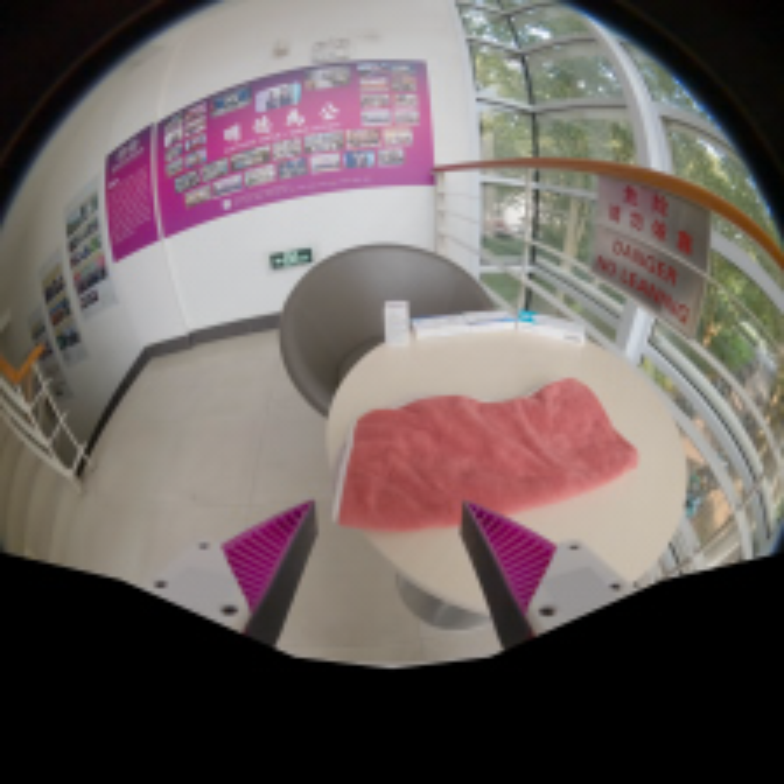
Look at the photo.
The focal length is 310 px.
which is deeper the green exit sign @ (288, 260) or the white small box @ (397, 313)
The green exit sign
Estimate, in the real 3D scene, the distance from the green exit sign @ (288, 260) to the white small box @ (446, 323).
Roughly 197 centimeters
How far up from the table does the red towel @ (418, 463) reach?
Roughly 3 centimeters
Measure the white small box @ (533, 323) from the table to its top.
Roughly 2 centimeters
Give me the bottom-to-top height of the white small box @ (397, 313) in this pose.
Roughly 7 centimeters
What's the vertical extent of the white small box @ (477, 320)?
Roughly 2 centimeters
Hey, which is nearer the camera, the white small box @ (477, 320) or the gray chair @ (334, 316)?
The white small box
